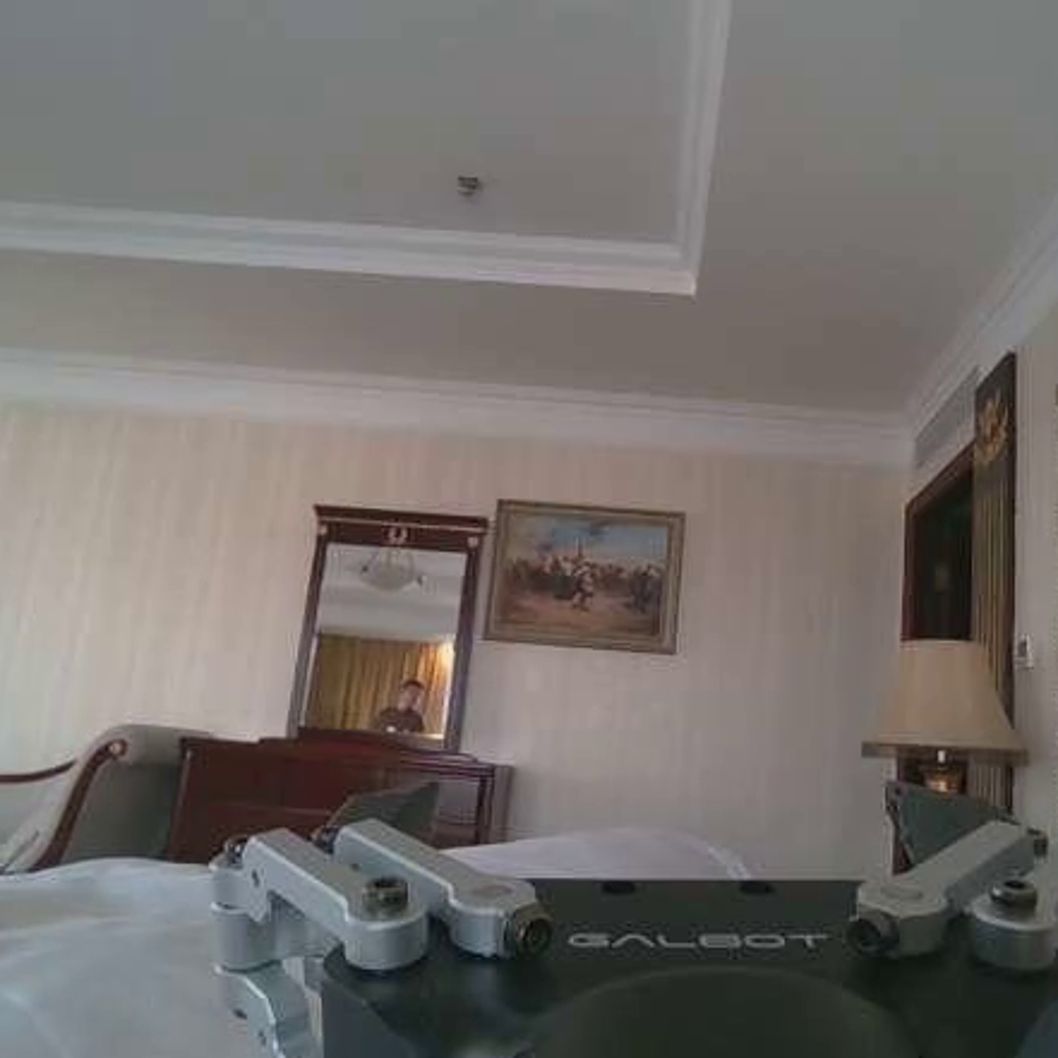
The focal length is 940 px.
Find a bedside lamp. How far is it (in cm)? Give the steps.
Position in the image: (948, 718)
Opposite edges: (891, 694), (1020, 739)
Size in the image = √((1020 - 891)² + (739 - 694)²) = 137 px
Actual size ≈ 34.3 cm
Distance = focal length · actual size / size in the image = 940 · 34.3 / 137 = 235.3 cm
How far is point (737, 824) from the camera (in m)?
3.747
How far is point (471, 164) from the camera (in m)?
2.749
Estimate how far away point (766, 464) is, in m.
4.048
